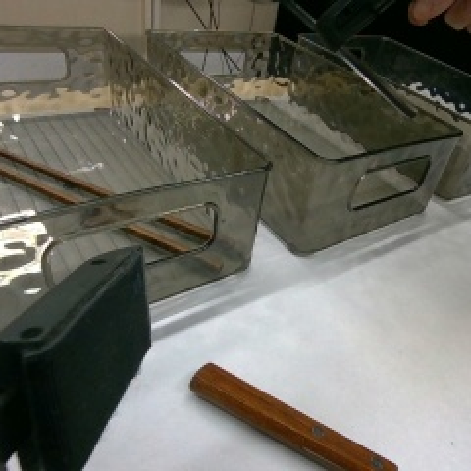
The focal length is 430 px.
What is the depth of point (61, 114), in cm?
39.1
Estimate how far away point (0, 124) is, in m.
0.358
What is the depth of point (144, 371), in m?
0.205
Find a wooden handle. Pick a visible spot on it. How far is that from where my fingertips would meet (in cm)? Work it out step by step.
Where the fingertips would meet: at (326, 263), depth: about 11.4 cm
Wooden handle: at (218, 387), depth: about 19.4 cm
Ahead = object depth - fingertip depth = 19.4 - 11.4 = 8.0 cm
Right of the fingertips: about -4.2 cm
Down from the fingertips: about 6.2 cm
Distance = sqrt(ahead^2 + right^2 + down^2) = sqrt(8.0^2 + (-4.2)^2 + 6.2^2) = 11.0 cm
